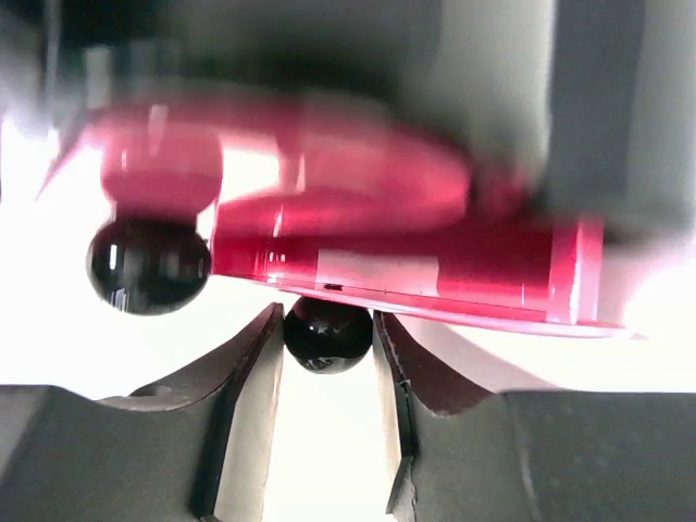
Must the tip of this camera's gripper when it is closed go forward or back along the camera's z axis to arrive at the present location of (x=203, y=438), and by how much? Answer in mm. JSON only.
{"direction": "back", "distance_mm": 85}

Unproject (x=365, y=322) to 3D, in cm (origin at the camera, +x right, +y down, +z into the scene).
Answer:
(0.6, 1.8, 14.0)

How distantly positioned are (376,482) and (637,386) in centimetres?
10.5

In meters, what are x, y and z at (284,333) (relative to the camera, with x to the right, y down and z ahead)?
(-0.021, 0.022, 0.142)

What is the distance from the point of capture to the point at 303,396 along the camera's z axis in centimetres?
21.0

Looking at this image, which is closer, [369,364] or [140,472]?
[140,472]

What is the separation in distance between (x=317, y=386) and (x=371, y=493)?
5.3cm

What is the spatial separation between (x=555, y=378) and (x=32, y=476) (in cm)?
11.6

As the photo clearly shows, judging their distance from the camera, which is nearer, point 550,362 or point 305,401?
point 550,362

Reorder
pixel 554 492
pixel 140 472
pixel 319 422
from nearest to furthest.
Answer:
1. pixel 554 492
2. pixel 140 472
3. pixel 319 422

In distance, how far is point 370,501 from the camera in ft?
0.550

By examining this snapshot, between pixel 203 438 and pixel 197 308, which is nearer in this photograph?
pixel 203 438

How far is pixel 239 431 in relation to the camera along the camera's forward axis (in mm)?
86

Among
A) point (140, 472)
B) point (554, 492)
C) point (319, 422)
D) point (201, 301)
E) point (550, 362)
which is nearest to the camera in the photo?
point (554, 492)

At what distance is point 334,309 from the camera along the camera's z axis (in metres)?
0.138

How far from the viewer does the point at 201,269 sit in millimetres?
107

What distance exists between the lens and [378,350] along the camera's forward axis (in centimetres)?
12.5

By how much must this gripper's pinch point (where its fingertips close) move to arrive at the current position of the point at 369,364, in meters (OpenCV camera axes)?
(0.015, 0.023, 0.025)

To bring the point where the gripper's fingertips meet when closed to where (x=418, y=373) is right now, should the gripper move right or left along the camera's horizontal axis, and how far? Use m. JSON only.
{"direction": "right", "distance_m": 0.020}

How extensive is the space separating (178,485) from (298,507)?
16.8 centimetres

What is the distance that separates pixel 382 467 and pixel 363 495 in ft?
0.060

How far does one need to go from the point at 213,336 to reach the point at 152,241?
22.1 cm

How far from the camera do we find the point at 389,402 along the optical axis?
98 millimetres

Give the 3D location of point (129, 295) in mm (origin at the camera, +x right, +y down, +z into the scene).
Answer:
(-50, 6, 98)

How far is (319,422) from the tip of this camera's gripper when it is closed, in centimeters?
7.5

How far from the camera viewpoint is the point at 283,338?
5.54 inches

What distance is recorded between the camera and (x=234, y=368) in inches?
3.49
